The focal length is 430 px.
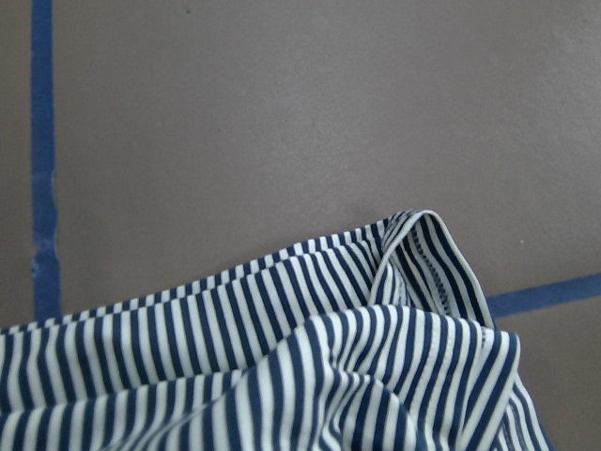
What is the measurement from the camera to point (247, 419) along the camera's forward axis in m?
0.137

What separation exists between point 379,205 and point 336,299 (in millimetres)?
57

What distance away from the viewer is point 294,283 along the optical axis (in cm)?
17.6

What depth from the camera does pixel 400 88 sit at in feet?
0.780

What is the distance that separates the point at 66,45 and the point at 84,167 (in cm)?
7.2

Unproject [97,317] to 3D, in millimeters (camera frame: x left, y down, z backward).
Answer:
(77, 35, -163)

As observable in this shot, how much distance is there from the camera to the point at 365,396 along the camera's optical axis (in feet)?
0.495

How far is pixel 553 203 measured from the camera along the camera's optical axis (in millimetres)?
221

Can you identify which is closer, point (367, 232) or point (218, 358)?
point (218, 358)

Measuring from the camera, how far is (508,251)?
8.14 inches

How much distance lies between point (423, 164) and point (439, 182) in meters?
0.012

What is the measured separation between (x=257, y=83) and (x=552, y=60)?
181 mm

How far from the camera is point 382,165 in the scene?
0.217 m

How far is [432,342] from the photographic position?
162mm

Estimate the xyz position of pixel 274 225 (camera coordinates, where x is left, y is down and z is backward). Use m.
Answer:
(0.012, 0.000, -0.196)

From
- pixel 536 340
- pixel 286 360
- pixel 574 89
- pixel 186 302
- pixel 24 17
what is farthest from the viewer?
pixel 574 89

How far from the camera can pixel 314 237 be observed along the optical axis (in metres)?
0.196

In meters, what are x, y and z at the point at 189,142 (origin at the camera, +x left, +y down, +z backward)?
(0.054, -0.039, -0.207)

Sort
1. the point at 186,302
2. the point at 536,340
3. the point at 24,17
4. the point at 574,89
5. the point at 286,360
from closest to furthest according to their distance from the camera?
the point at 286,360 → the point at 186,302 → the point at 536,340 → the point at 24,17 → the point at 574,89

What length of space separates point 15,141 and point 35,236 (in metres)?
0.048

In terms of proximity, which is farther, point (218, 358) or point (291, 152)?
point (291, 152)

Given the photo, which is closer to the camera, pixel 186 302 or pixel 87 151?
pixel 186 302

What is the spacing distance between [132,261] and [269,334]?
65 millimetres
